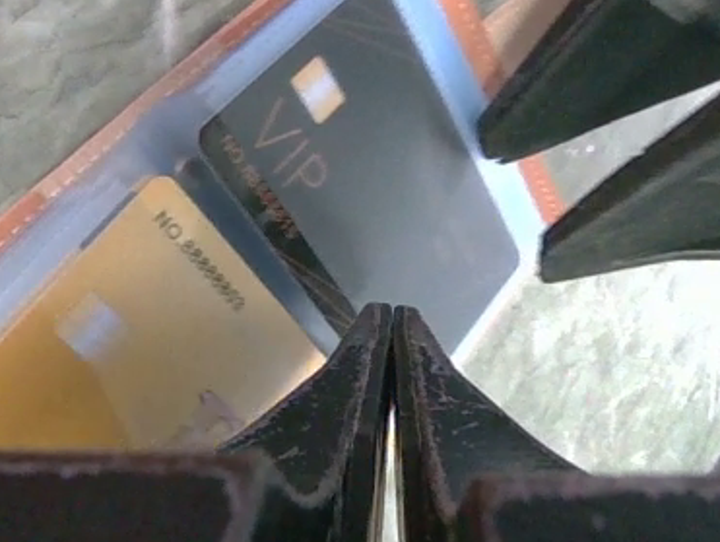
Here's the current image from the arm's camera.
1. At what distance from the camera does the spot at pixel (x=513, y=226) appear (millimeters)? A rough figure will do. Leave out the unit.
195
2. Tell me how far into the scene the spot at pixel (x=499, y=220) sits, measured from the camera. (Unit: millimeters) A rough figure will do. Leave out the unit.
191
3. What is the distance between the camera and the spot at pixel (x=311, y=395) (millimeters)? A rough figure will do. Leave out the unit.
101
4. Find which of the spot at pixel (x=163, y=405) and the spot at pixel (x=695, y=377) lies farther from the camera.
spot at pixel (x=695, y=377)
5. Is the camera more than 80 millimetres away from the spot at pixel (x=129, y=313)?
yep
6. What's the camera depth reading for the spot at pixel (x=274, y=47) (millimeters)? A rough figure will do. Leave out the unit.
148
